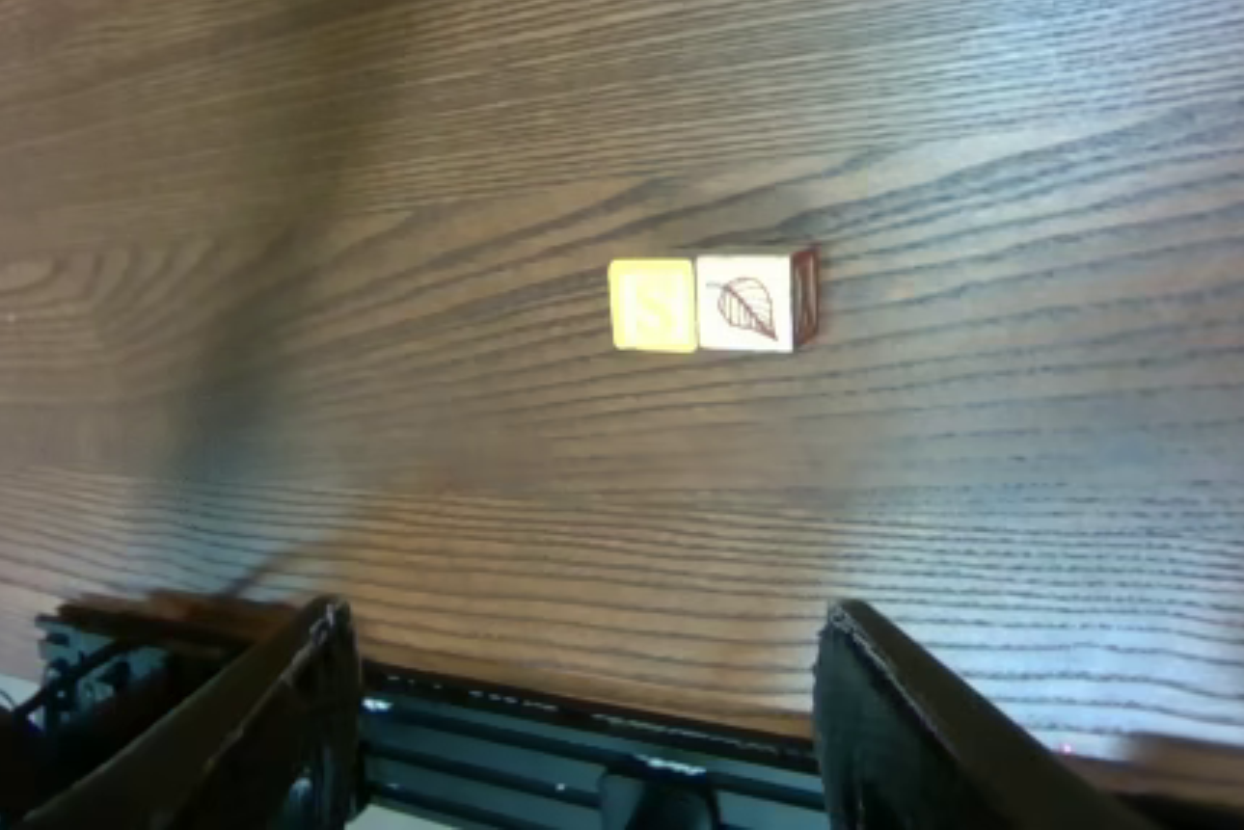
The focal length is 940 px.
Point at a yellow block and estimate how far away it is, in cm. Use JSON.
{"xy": [652, 281], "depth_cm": 30.2}
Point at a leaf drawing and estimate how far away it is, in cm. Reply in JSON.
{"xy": [747, 307], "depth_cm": 28.8}
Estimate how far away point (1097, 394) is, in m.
0.27
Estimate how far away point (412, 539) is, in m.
0.41
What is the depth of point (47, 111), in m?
0.49
